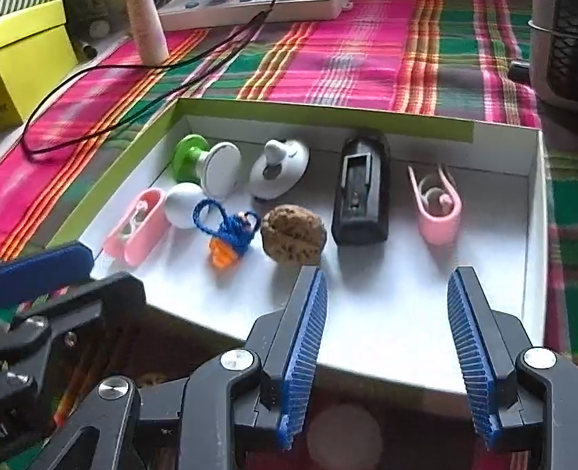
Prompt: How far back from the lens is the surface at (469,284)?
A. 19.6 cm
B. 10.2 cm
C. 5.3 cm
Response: B. 10.2 cm

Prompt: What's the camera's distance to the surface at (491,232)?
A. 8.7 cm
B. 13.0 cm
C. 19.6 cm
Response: C. 19.6 cm

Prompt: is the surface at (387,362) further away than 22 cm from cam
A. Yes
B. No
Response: B. No

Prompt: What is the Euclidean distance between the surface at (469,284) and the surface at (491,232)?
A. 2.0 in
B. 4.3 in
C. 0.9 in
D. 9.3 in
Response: B. 4.3 in

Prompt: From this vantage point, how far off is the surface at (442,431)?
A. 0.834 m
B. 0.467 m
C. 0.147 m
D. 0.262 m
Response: C. 0.147 m

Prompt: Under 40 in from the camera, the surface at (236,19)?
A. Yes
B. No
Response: A. Yes

